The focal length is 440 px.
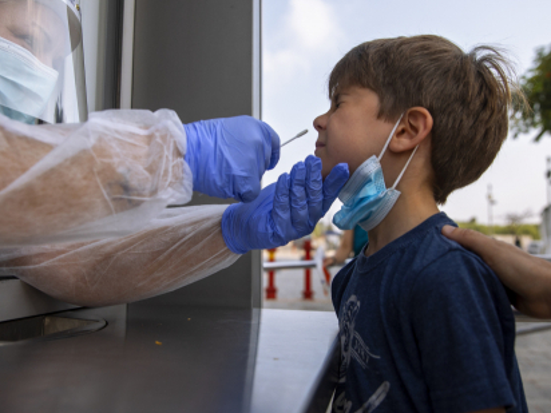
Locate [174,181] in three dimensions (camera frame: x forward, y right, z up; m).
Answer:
(0.70, -0.16, 0.04)

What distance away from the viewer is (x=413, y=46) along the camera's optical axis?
1.06 metres

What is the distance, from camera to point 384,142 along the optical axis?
98 cm

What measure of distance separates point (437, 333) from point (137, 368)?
1.51ft

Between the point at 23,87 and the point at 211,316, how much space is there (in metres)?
0.76

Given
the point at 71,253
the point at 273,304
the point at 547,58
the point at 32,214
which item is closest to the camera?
the point at 32,214

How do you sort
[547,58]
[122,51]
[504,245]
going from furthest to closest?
[547,58]
[122,51]
[504,245]

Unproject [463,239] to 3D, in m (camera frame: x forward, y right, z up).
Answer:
(0.83, 0.35, -0.06)

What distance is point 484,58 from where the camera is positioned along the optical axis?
106cm

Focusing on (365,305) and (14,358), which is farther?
(365,305)

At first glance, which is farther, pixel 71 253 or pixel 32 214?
pixel 71 253

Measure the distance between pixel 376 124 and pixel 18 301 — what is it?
89cm

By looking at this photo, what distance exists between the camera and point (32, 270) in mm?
963

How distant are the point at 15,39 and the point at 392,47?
90 cm

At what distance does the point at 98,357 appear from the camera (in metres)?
0.71

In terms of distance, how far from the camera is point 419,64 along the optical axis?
3.38ft

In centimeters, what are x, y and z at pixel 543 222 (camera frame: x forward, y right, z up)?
(854, 514, -31)

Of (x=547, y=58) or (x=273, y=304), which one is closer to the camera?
(x=273, y=304)

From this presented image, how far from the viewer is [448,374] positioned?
2.17ft

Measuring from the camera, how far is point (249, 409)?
19.8 inches

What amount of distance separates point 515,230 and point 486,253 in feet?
90.1

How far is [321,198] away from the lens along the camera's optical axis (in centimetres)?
95

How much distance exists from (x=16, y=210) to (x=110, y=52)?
4.09 feet
